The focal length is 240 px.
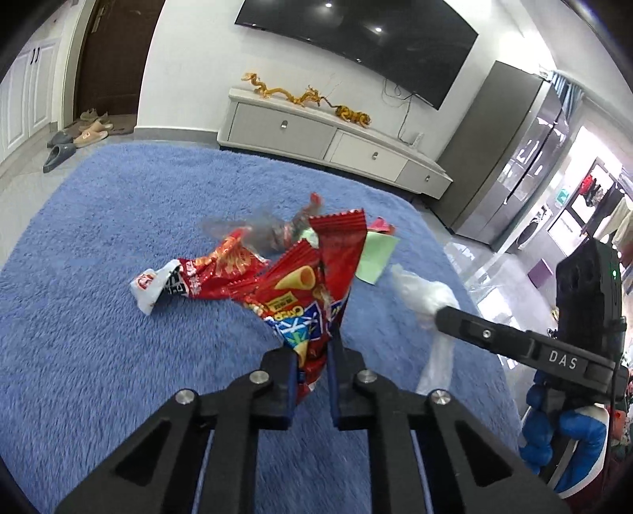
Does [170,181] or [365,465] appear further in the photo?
[170,181]

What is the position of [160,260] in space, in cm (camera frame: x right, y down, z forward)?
(-12.5, -0.5, 17.1)

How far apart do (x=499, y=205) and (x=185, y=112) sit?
253.9 centimetres

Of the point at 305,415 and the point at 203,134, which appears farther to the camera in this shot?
the point at 203,134

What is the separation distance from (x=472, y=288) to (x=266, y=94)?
174.3 centimetres

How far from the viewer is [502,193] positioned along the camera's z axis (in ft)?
5.041

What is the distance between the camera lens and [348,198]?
0.354m

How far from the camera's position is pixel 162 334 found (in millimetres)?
135

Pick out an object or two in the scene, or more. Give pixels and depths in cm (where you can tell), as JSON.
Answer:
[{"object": "blue rug", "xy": [99, 245]}, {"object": "red snack bag", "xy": [313, 289], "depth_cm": 10.9}]

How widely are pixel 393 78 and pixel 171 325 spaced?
179.5 cm

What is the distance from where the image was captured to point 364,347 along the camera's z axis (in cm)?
19.1

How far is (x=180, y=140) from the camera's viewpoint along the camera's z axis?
1230mm

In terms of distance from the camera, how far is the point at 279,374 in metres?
0.084

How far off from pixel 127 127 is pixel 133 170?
1696 mm

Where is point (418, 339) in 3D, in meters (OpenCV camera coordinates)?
(0.105, 0.073, 0.218)

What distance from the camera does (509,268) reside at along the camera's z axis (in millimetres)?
2167

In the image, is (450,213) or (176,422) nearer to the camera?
(176,422)

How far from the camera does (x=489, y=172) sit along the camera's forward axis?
1.434 metres
